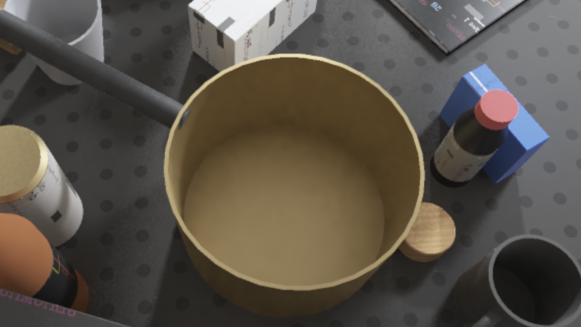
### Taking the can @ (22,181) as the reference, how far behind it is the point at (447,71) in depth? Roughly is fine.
Around 22 centimeters

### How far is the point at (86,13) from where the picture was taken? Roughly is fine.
Around 60 centimeters

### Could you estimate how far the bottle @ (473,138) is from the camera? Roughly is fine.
Around 52 centimeters

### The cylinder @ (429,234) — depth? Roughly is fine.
Around 55 centimeters

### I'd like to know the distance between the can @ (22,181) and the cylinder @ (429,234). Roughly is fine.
Around 35 centimeters

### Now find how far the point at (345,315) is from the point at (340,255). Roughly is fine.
Around 5 centimeters

